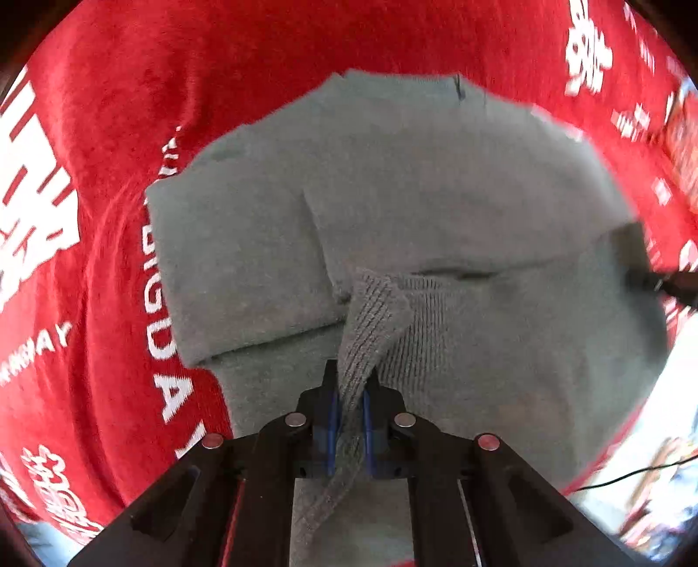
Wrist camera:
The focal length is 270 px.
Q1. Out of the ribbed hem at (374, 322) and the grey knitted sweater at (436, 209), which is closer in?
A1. The ribbed hem is the nearer one.

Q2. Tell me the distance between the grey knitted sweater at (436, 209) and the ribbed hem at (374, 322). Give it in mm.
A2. Straight line: 111 mm.

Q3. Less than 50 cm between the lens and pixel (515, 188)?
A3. yes

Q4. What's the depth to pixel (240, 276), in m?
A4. I'd estimate 0.166 m.

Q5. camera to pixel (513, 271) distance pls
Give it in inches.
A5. Depth: 6.9 in.

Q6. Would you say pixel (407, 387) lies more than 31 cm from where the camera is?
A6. no

